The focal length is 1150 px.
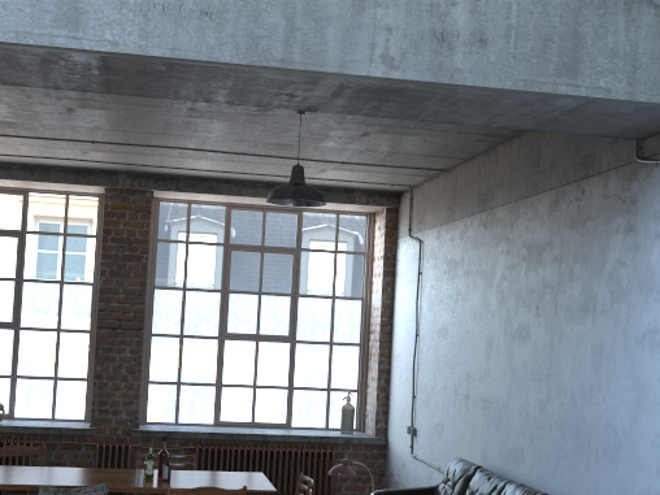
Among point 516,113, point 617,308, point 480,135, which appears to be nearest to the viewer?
point 516,113

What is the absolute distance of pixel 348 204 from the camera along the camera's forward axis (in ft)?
47.1

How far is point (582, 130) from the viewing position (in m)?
7.11

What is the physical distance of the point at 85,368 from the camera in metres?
14.5

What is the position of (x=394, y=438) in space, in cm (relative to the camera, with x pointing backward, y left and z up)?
(-1387, -78, -231)

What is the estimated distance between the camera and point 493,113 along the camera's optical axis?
674 centimetres

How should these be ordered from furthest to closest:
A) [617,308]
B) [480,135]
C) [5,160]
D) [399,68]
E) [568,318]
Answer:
[5,160]
[480,135]
[568,318]
[617,308]
[399,68]

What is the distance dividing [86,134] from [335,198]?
12.8ft

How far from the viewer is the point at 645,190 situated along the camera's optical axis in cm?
724

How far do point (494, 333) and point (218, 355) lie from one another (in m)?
5.46

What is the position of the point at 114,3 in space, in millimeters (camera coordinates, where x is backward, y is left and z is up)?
(-5764, 1061, 1207)

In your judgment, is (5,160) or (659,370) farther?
(5,160)

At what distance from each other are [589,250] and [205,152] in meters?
5.11

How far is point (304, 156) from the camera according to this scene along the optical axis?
39.1 feet

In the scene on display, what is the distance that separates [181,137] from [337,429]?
5362 mm

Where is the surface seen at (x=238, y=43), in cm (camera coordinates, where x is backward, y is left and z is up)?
(-585, 46, 103)

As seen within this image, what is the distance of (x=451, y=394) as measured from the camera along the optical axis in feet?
37.6

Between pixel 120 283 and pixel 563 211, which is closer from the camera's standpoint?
pixel 563 211

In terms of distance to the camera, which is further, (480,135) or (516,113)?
(480,135)

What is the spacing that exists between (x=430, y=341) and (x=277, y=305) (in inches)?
123

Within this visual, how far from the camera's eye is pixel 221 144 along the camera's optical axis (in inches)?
451

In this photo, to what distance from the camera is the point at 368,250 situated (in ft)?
49.6

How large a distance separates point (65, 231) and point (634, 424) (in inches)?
361
